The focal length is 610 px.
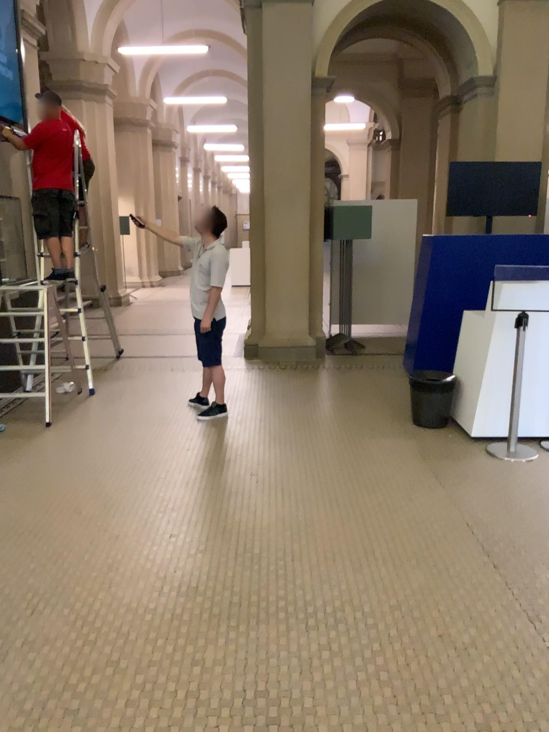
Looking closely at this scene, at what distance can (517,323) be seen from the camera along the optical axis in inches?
168

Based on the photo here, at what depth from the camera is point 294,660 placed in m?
2.24

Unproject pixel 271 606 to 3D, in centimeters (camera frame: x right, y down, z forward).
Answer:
(-2, 102, 256)

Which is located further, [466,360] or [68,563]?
[466,360]

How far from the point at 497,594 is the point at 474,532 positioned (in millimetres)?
560

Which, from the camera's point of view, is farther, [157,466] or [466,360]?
[466,360]

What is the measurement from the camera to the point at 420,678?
2.15 meters

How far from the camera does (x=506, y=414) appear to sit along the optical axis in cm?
444

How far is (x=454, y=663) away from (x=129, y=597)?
135 centimetres

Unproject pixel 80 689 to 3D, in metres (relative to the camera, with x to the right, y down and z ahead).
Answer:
(-0.68, 1.13, 2.12)

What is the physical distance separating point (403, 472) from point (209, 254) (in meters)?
2.23

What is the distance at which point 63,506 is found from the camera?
11.4 feet

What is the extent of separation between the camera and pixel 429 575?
109 inches

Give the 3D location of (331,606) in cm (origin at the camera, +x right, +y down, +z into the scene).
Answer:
(23, 101, 256)

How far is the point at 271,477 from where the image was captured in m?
3.90

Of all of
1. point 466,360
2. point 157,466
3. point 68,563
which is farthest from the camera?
point 466,360

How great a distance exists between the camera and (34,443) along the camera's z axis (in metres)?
4.50

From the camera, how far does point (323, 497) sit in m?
3.59

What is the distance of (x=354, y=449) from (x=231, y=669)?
2336mm

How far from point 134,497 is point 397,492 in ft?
5.11

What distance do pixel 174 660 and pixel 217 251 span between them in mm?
3239

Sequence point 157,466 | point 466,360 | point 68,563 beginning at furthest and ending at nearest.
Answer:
point 466,360 > point 157,466 > point 68,563
